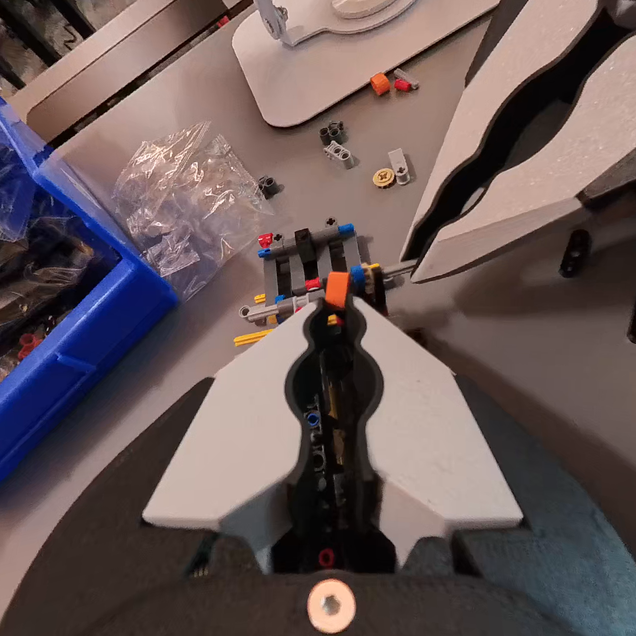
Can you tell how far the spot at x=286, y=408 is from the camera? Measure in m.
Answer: 0.084 m
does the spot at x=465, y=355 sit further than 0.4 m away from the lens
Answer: no
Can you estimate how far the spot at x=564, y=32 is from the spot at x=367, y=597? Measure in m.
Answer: 0.148 m
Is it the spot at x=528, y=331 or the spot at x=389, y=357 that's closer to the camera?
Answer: the spot at x=389, y=357
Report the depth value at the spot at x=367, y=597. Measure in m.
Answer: 0.047 m
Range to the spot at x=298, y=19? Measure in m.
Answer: 0.325 m
